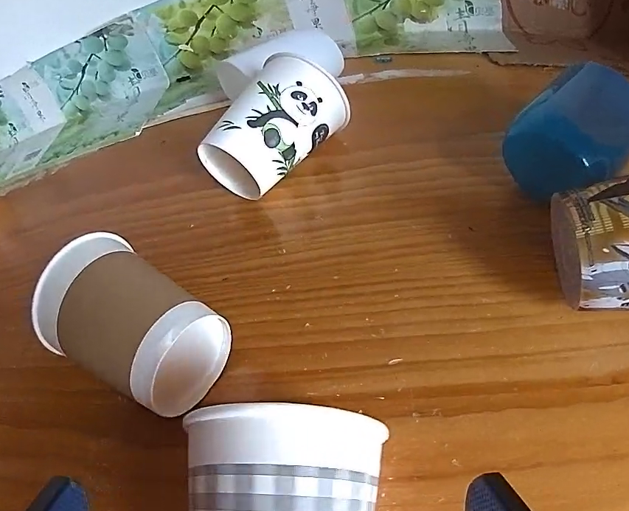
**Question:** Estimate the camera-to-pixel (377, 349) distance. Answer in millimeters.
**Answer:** About 208 mm.

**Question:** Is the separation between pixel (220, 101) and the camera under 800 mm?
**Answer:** Yes.

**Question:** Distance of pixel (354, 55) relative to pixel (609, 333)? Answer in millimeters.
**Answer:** About 345 mm.

